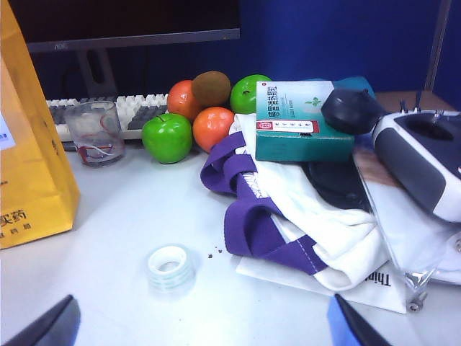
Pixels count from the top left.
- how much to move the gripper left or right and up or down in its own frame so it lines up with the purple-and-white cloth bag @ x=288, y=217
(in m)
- 0.056 metres right / 0.116 metres down
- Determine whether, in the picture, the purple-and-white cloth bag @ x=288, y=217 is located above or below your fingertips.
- above
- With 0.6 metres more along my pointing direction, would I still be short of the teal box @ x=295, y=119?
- no
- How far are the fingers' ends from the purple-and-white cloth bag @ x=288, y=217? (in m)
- 0.220 metres
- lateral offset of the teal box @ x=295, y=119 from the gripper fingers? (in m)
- 0.075 metres right
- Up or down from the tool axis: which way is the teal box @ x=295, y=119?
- down
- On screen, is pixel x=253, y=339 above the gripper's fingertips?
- no
